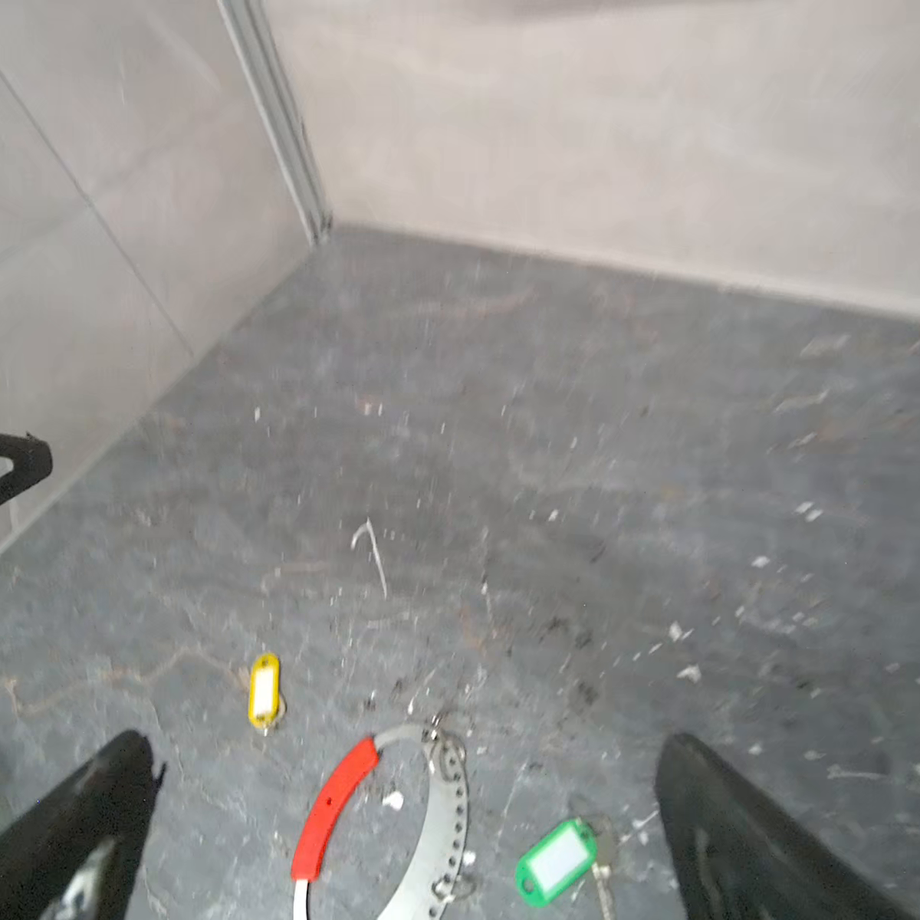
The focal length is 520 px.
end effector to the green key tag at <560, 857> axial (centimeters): 10
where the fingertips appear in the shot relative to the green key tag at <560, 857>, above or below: above
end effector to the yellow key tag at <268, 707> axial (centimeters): 20
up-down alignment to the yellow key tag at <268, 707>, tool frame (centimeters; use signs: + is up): -23
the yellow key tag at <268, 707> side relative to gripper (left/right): left
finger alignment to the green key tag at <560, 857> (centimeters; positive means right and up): [9, -22]
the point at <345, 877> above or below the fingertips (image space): below
